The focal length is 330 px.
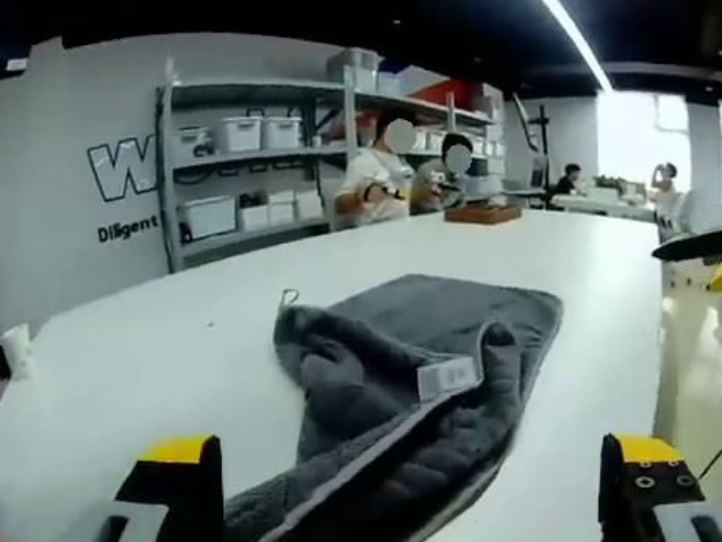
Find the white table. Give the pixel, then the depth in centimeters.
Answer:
(182, 335), 49.9 centimeters

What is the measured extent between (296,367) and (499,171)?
5.13 meters

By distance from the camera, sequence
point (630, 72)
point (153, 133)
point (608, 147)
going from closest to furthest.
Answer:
point (153, 133)
point (630, 72)
point (608, 147)

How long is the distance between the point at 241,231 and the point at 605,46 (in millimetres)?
5093

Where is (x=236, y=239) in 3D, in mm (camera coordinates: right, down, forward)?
(-917, -237, 2313)

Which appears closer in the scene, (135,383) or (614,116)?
(135,383)

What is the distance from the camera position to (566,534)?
0.12 m

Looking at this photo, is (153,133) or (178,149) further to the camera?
(153,133)

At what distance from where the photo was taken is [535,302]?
46.4cm

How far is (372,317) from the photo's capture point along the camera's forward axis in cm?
48.0

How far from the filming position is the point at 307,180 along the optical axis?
126.39 inches

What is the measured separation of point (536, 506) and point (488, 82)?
6072 mm

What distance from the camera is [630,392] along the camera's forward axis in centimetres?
23.0

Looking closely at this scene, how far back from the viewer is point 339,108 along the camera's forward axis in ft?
10.63

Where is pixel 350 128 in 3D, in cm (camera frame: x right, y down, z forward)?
(-11.3, -119.8, 261.8)

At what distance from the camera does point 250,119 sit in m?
2.05

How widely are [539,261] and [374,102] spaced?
2.94 m

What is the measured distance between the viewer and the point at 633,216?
2441 mm
